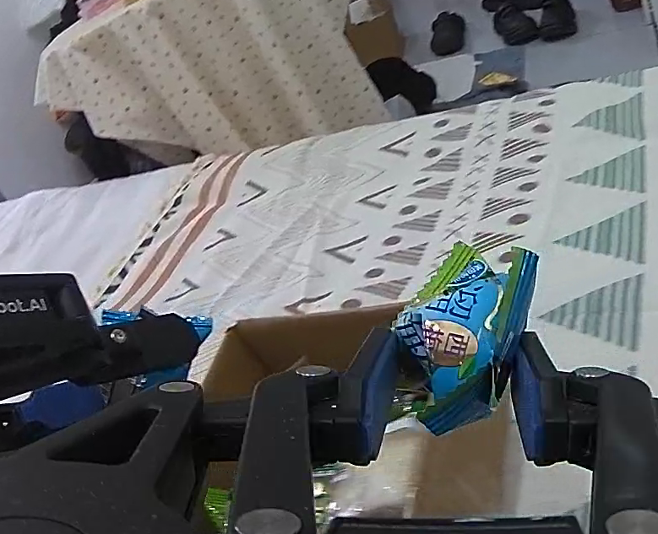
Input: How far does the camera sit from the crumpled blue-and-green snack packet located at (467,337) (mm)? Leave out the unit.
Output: 121
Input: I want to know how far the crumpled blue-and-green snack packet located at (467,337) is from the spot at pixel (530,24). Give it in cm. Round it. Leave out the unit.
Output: 184
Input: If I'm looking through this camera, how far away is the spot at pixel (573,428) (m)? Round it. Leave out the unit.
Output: 0.09
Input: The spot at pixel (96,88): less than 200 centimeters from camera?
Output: yes
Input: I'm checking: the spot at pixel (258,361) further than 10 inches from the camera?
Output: yes
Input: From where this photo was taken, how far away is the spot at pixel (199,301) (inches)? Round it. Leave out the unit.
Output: 25
